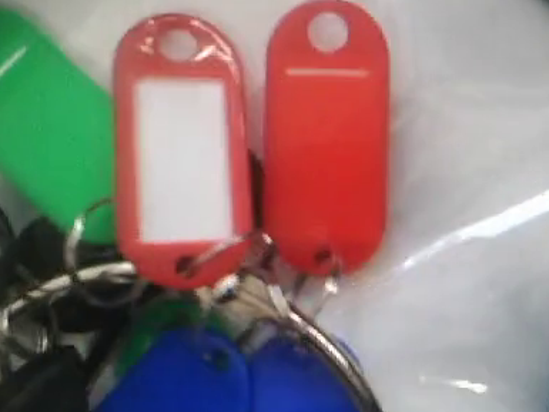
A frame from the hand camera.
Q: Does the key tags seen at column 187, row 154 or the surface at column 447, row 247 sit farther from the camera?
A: the surface at column 447, row 247
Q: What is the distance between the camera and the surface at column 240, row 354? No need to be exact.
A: roughly 11 cm
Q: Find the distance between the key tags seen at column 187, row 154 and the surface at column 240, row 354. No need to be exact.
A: roughly 3 cm
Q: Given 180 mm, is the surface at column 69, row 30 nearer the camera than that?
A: yes
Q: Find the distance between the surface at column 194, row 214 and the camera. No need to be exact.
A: roughly 11 cm
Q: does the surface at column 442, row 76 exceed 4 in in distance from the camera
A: yes
